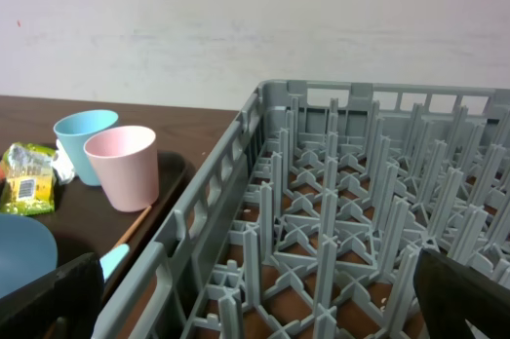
**Question:** Can you estimate how wide the pink cup at (132, 164) actually is? In centimetres, please. No need to be exact.
**Answer:** 7 centimetres.

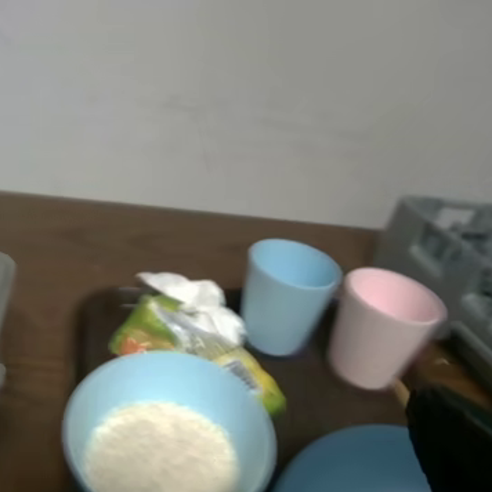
**Question:** Can you estimate how wide the light blue cup at (293, 270) actually is? In centimetres, please. No need to be exact.
**Answer:** 7 centimetres.

